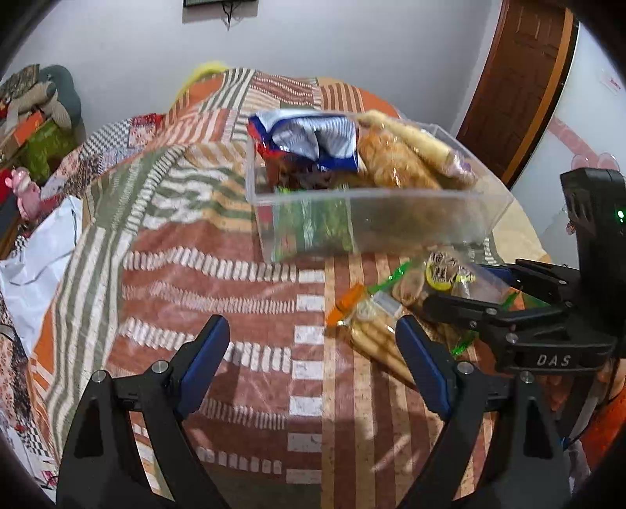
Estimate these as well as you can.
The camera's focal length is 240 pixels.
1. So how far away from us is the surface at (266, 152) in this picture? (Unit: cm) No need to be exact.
Approx. 17 cm
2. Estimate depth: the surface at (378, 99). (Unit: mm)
Approx. 589 mm
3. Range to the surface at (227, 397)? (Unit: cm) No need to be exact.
Approx. 12 cm
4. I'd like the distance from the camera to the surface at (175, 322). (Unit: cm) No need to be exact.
Approx. 15 cm
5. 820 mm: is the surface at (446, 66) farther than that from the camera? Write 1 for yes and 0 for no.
1
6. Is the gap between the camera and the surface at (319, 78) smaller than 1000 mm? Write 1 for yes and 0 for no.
1
